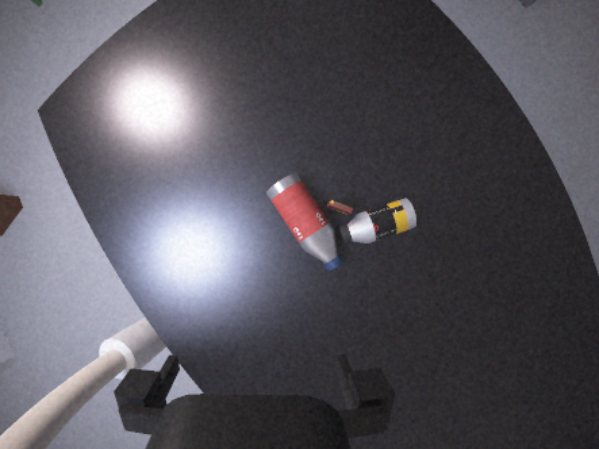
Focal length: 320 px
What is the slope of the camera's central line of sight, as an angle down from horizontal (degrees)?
approx. 89 degrees
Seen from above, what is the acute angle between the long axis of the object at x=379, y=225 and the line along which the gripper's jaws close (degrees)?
approx. 17 degrees
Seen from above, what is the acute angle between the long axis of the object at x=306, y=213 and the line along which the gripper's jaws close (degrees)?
approx. 57 degrees
